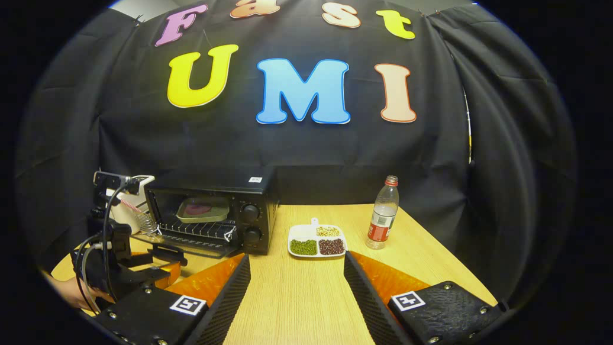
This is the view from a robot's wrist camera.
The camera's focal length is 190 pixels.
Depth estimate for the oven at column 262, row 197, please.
It's 0.407 meters away.
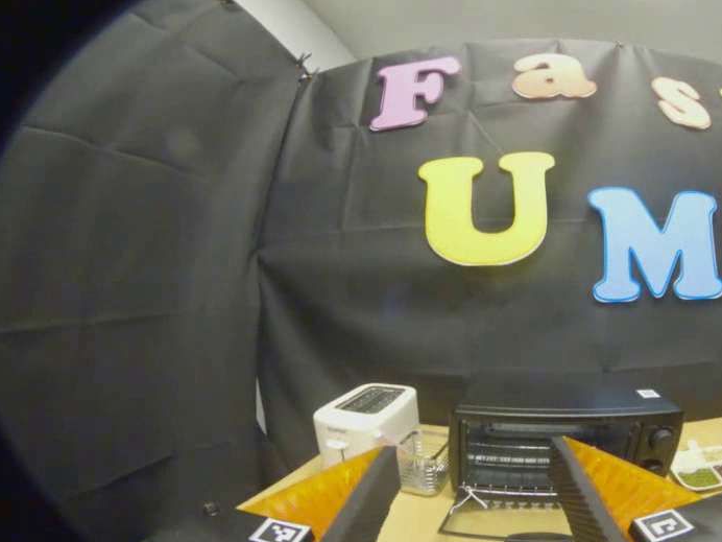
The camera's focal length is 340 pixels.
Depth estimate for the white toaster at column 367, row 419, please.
It's 0.488 meters away.
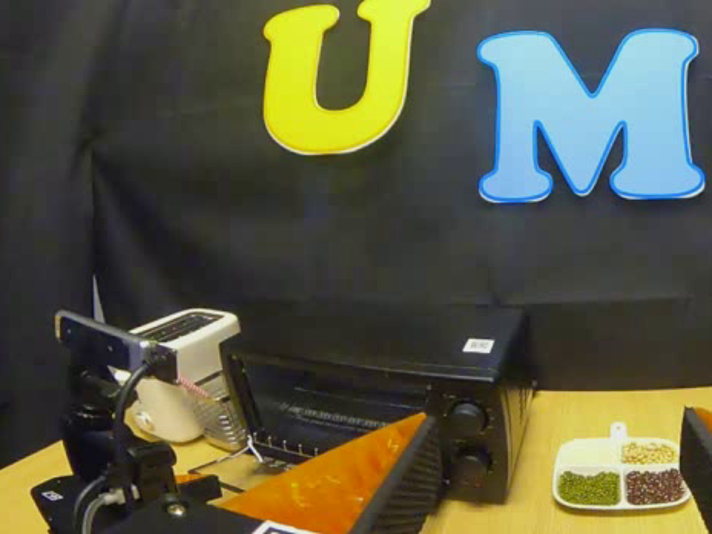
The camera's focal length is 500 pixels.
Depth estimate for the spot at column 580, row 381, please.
It's 0.681 meters away.
